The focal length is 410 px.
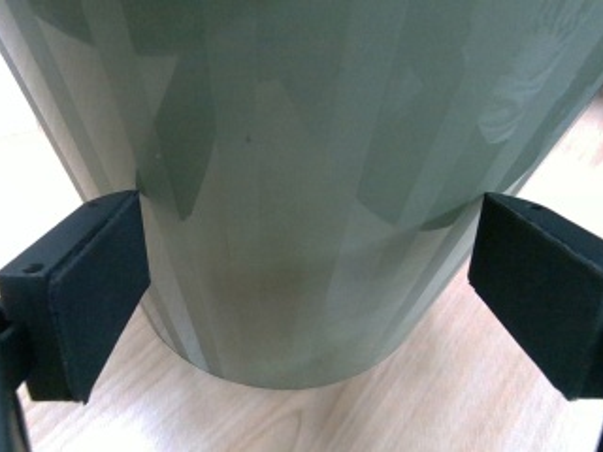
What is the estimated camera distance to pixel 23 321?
0.211 ft

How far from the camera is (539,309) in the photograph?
0.082 meters

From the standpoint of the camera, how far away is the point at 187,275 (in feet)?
0.406

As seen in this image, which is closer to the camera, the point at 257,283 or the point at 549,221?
the point at 549,221

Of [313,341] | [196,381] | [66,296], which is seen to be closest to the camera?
[66,296]

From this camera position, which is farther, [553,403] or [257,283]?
[553,403]

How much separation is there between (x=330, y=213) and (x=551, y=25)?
57 mm

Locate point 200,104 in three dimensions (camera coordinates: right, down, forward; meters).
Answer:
(-0.020, -0.024, 0.080)

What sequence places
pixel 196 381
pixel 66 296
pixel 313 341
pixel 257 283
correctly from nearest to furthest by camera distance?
pixel 66 296 < pixel 257 283 < pixel 313 341 < pixel 196 381

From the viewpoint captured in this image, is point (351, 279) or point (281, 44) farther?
point (351, 279)

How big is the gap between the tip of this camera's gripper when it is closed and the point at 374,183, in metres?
0.021

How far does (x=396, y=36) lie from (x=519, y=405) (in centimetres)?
17.9

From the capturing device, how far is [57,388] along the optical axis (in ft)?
0.223

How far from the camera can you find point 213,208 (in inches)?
3.97

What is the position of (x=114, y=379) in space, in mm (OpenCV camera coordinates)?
(-83, 68, 176)

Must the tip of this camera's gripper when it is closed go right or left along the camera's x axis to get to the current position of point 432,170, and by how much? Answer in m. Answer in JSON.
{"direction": "right", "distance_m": 0.030}

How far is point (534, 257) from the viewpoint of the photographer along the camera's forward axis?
0.271 ft

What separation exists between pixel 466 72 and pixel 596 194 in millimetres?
275

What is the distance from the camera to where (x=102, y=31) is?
0.073 metres

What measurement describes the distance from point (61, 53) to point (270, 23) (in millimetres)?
46

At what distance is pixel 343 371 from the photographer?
0.585 ft

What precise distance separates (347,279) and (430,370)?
0.320 feet

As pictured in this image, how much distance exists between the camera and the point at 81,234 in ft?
0.243

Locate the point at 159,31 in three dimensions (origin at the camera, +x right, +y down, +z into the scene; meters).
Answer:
(-0.025, -0.034, 0.070)

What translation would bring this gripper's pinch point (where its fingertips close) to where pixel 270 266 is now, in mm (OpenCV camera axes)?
(-9, 16, 7)

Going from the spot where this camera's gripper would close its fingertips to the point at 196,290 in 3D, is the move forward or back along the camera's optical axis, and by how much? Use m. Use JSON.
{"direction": "forward", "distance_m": 0.023}
